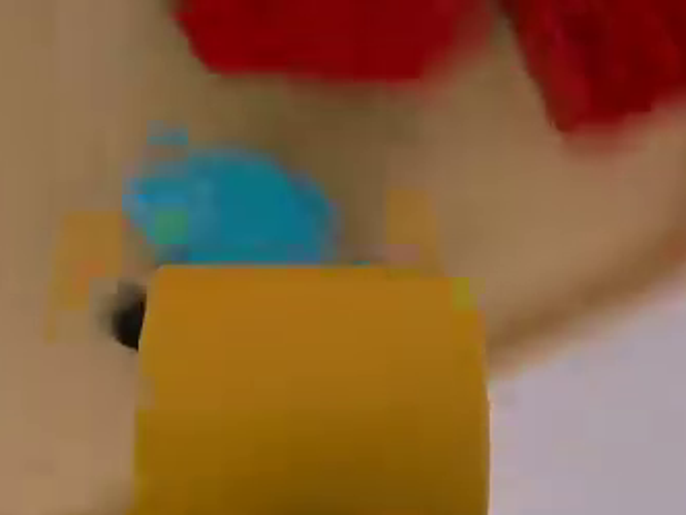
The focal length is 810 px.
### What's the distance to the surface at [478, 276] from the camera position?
around 0.19 m

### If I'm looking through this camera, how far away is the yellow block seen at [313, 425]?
around 0.07 m

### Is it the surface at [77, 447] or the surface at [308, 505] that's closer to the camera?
the surface at [308, 505]

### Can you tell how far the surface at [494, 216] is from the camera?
around 0.19 m

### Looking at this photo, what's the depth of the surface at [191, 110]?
around 0.18 m

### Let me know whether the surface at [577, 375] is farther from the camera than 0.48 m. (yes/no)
no

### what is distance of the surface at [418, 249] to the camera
around 0.19 m

